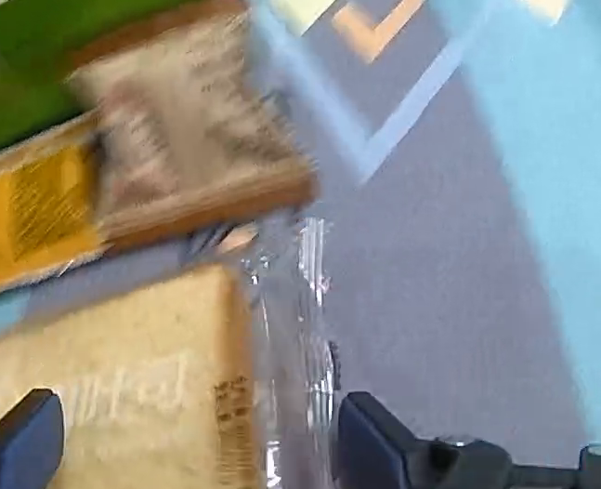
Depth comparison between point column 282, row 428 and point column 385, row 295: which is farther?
point column 385, row 295
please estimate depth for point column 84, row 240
approximately 0.225 m
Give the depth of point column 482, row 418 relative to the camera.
approximately 0.155 m
